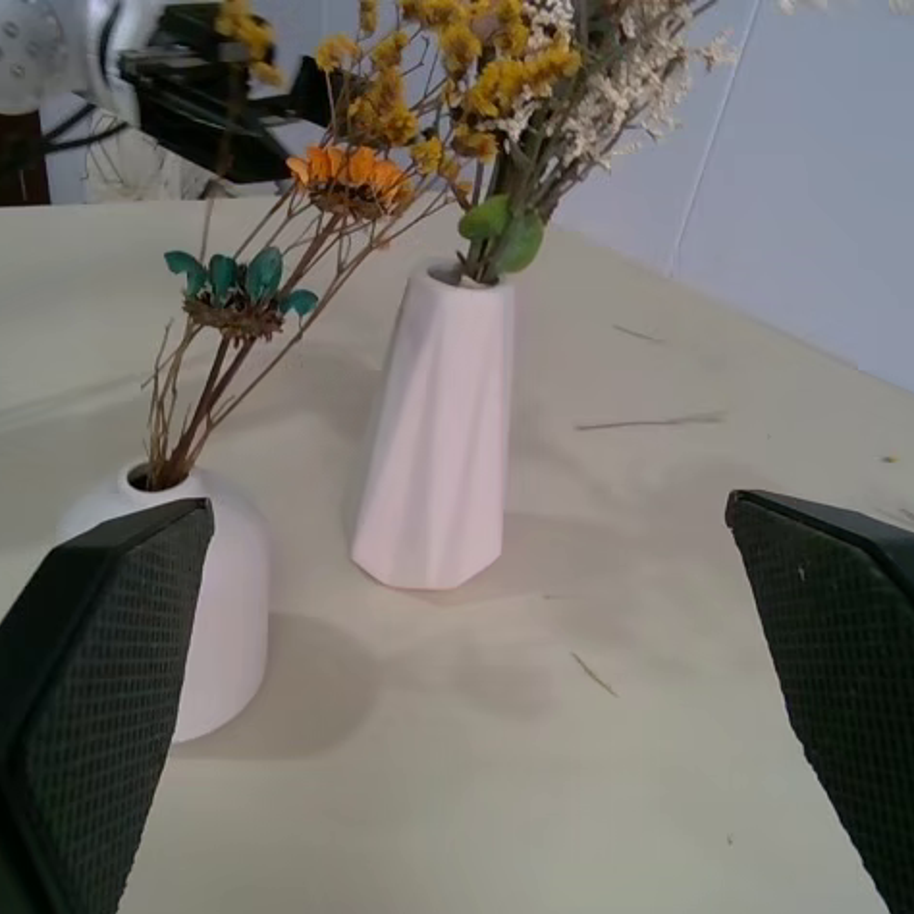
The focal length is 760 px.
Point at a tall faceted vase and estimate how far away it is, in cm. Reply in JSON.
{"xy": [436, 436], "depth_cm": 32.2}
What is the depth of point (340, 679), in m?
0.312
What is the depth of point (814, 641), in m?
0.082
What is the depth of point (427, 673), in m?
0.322
